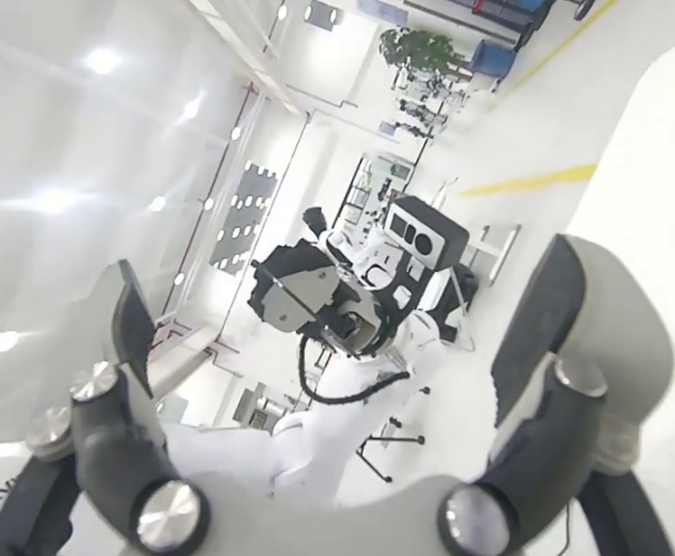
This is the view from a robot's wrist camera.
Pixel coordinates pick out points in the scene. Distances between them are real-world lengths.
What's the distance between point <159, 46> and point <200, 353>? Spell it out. Five hundred seventy-seven centimetres.
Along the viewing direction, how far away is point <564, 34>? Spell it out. Three hundred fifty-one centimetres.
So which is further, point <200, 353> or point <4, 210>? Point <200, 353>.
